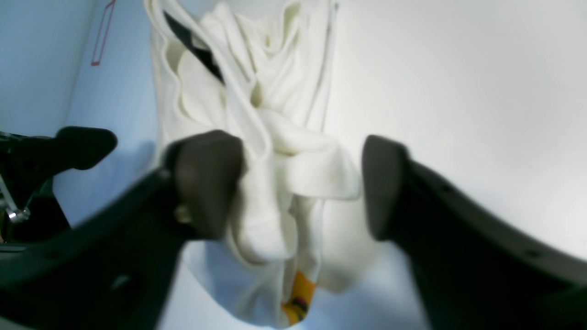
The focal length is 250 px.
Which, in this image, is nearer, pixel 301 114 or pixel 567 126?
pixel 567 126

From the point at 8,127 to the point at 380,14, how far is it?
101.5cm

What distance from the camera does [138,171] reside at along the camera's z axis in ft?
1.23

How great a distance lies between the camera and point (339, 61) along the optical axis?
7.11 inches

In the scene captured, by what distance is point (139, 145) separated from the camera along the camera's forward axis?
38.2 centimetres

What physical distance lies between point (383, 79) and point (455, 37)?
0.04 metres

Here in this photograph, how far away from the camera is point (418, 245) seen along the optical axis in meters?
0.07

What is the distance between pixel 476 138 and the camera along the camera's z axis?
0.408 ft

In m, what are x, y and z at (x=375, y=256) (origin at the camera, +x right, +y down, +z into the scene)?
(0.048, 0.053, 0.146)

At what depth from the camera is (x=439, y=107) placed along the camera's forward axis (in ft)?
0.45

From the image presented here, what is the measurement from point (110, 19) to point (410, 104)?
77.0 cm

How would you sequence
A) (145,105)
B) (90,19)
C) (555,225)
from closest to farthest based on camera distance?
(555,225)
(145,105)
(90,19)

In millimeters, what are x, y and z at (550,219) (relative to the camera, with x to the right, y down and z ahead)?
(108, 23, 104)

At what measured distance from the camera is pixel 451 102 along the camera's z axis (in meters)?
0.13

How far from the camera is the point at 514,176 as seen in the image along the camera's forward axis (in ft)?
0.37

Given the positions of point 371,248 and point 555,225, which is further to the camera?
point 371,248

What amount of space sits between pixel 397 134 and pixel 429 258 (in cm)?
9.2

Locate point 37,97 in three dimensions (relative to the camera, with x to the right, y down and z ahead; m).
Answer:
(-0.746, -0.198, 0.720)

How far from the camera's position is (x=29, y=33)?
2.205ft

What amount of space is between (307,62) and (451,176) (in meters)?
0.12

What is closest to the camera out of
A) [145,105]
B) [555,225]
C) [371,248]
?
[555,225]

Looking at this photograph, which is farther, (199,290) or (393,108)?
(199,290)

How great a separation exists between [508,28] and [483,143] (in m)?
0.06
